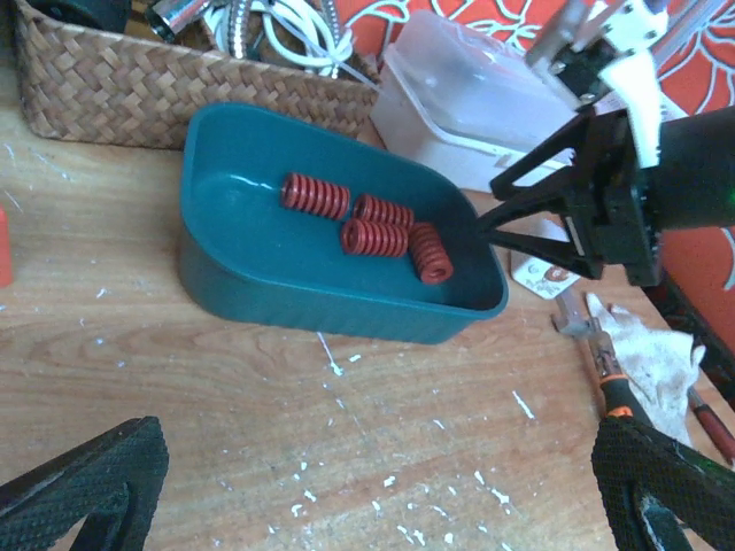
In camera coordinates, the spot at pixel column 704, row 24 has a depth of 669 millimetres.
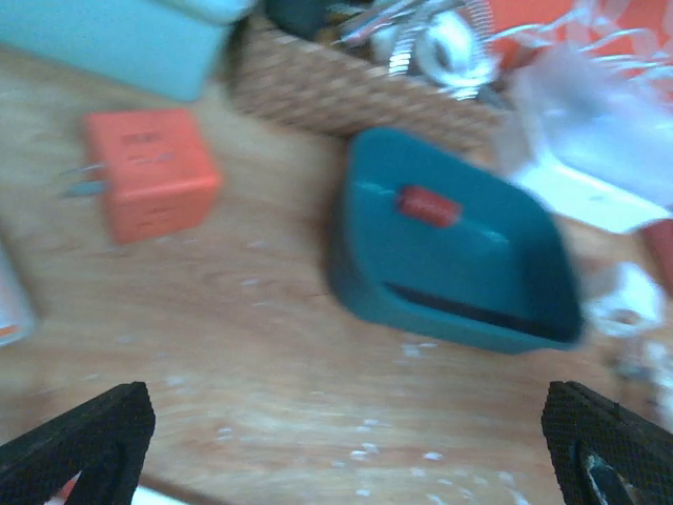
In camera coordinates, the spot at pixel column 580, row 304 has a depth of 362 millimetres.
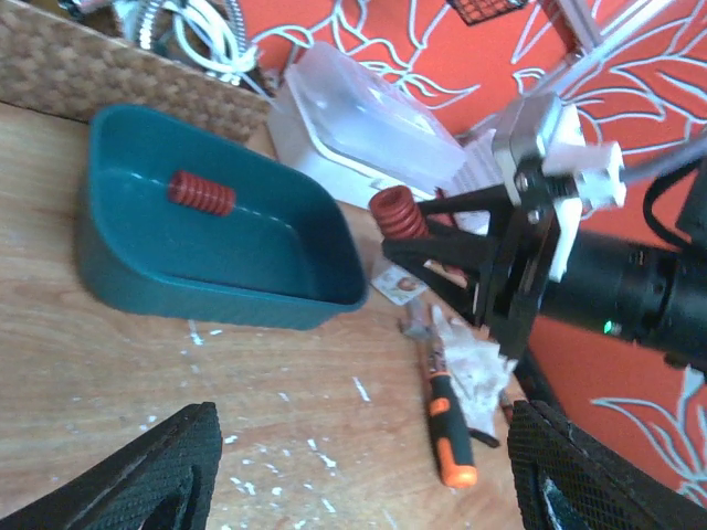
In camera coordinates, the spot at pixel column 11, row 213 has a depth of 282 millimetres.
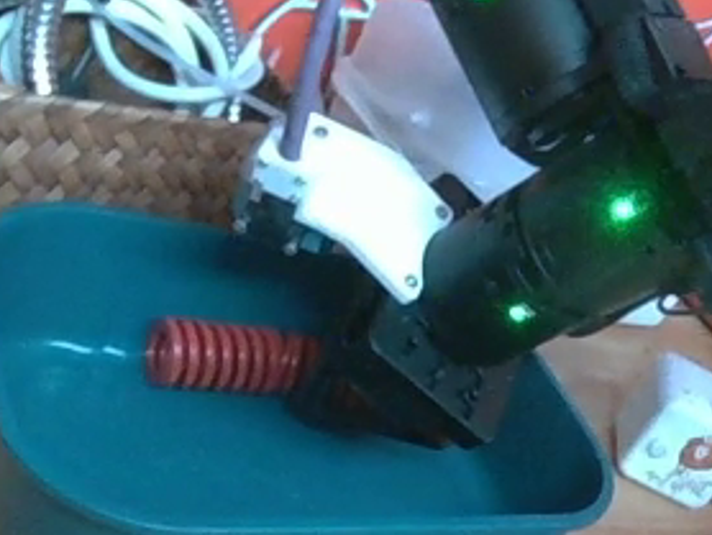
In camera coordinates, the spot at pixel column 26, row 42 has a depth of 429 millimetres.
